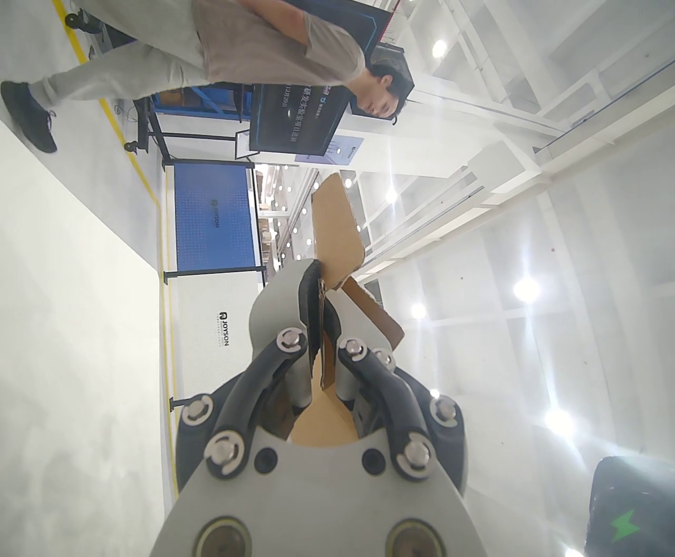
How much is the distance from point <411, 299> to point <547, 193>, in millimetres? 2818
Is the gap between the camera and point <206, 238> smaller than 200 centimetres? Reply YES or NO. NO
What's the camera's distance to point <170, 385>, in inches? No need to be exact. 105
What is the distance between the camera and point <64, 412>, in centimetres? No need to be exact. 25
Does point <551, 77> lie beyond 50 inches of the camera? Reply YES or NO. YES
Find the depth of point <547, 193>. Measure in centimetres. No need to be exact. 349
